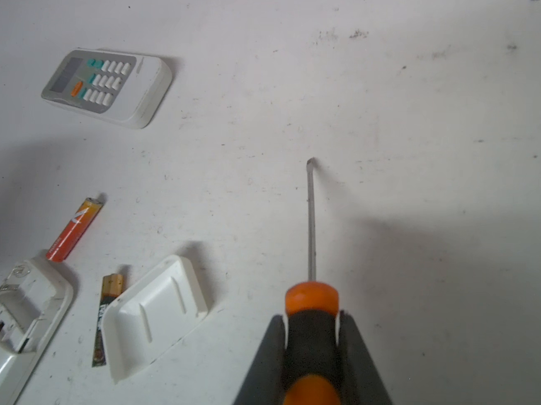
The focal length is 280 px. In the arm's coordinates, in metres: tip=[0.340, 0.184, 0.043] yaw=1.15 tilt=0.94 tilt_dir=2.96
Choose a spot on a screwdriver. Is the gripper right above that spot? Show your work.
Screwdriver: at (311, 298)
Where the gripper would land: (309, 328)
Error right in the picture ≈ 0.004 m
Error up in the picture ≈ 0.008 m
Picture right, in the arm's axes = (cos(yaw), sin(yaw)) = (cos(1.15), sin(1.15)) = (0.408, 0.913)
Picture up, in the arm's axes = (-sin(yaw), cos(yaw)) = (-0.913, 0.408)
Move = error right × picture right + error up × picture up = 0.004 × (0.408, 0.913) + 0.008 × (-0.913, 0.408) = (-0.006, 0.007) m
Goal = tip + move = (0.340, 0.184) + (-0.006, 0.007) = (0.334, 0.191) m
Length of the move = √((-0.006)² + 0.007²) = 0.009 m
Lined up (within 0.02 m)? 0.009 < 0.02, so yes
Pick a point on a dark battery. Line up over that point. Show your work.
Dark battery: at (107, 297)
Where the gripper would land: (309, 328)
Error right in the picture ≈ -0.129 m
Error up in the picture ≈ 0.011 m
Picture right, in the arm's axes = (cos(yaw), sin(yaw)) = (cos(1.15), sin(1.15)) = (0.408, 0.913)
Picture up, in the arm's axes = (-sin(yaw), cos(yaw)) = (-0.913, 0.408)
Move = error right × picture right + error up × picture up = -0.129 × (0.408, 0.913) + 0.011 × (-0.913, 0.408) = (-0.063, -0.113) m
Goal = tip + move = (0.340, 0.184) + (-0.063, -0.113) = (0.277, 0.071) m
Length of the move = √((-0.063)² + (-0.113)²) = 0.129 m
Already lined up (within 0.02 m)? 0.129 ≥ 0.02, so no
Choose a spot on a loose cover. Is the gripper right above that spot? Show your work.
Loose cover: at (157, 312)
Where the gripper would land: (309, 328)
Error right in the picture ≈ -0.097 m
Error up in the picture ≈ 0.005 m
Picture right, in the arm's axes = (cos(yaw), sin(yaw)) = (cos(1.15), sin(1.15)) = (0.408, 0.913)
Picture up, in the arm's axes = (-sin(yaw), cos(yaw)) = (-0.913, 0.408)
Move = error right × picture right + error up × picture up = -0.097 × (0.408, 0.913) + 0.005 × (-0.913, 0.408) = (-0.044, -0.087) m
Goal = tip + move = (0.340, 0.184) + (-0.044, -0.087) = (0.296, 0.097) m
Length of the move = √((-0.044)² + (-0.087)²) = 0.097 m
Lined up (within 0.02 m)? 0.097 ≥ 0.02, so no
